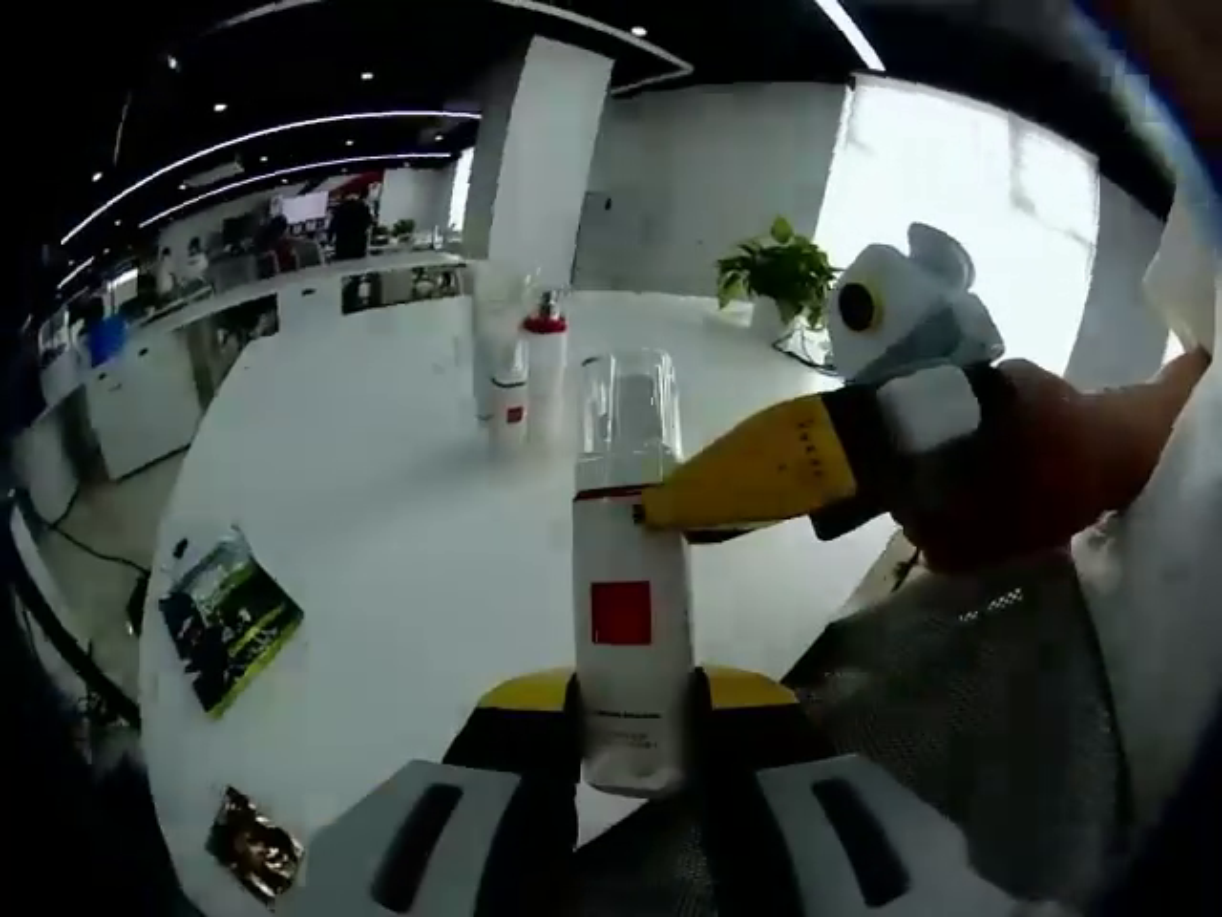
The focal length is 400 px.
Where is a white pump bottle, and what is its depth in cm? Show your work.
Pixel: (627, 631)
Edge pixels: (573, 576), (687, 572)
Apparent size = √((687 - 573)² + (576 - 572)²) = 114 px
Real size ≈ 2.9 cm
Depth = focal length · real size / apparent size = 400 · 2.9 / 114 = 10.2 cm
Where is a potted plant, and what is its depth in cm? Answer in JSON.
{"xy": [774, 258], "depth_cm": 94.5}
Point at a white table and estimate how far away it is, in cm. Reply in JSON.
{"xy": [382, 516], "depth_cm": 29.0}
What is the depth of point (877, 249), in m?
0.126
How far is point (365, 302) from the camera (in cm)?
370.6
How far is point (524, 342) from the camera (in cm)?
33.8
